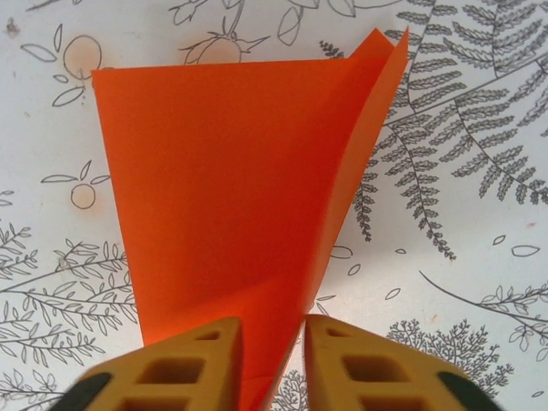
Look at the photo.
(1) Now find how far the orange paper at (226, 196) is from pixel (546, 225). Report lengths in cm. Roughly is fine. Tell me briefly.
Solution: The estimated distance from the orange paper at (226, 196) to pixel (546, 225) is 10 cm.
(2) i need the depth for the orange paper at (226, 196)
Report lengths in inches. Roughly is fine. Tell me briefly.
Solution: The depth of the orange paper at (226, 196) is 4 in.
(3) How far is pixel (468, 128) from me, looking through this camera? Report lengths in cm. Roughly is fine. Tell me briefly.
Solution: The distance from the camera to pixel (468, 128) is 11 cm.
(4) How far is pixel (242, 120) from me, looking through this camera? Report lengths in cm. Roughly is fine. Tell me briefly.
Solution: In this image, the depth of pixel (242, 120) is roughly 10 cm.
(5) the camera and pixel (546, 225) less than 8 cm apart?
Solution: No
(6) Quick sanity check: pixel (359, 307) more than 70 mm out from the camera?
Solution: Yes
